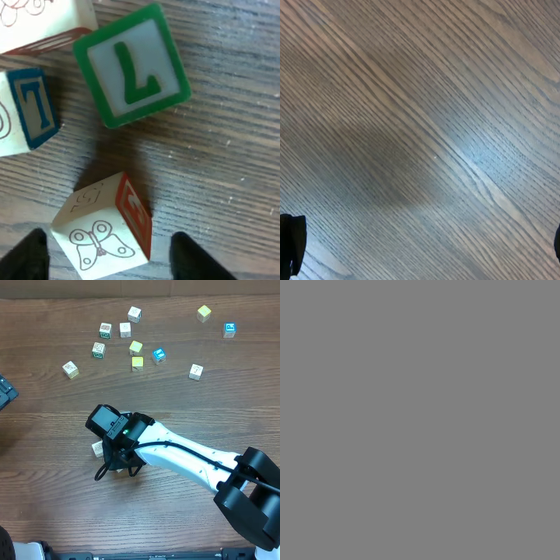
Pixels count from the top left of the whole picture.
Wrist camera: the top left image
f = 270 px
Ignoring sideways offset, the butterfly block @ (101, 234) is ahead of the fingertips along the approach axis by 0.6 cm.
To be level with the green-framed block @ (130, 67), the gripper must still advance 1.1 cm.
